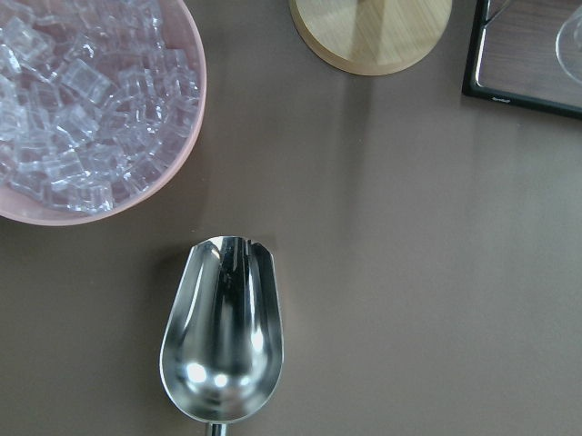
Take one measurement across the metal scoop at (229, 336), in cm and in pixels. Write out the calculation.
Real size ≈ 9.4 cm
Edges: (164, 336), (281, 336)
Size in the image = 281 − 164 = 117 px
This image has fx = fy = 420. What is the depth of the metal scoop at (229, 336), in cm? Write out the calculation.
Distance from the camera = focal length × real size / size in the image = 420 × 9.4 / 117 = 33.7 cm
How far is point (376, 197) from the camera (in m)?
0.380
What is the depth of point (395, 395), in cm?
37.1
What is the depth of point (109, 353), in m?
0.364
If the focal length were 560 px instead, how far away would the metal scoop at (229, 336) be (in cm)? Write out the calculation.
Distance from the camera = focal length × real size / size in the image = 560 × 9.4 / 117 = 45.0 cm
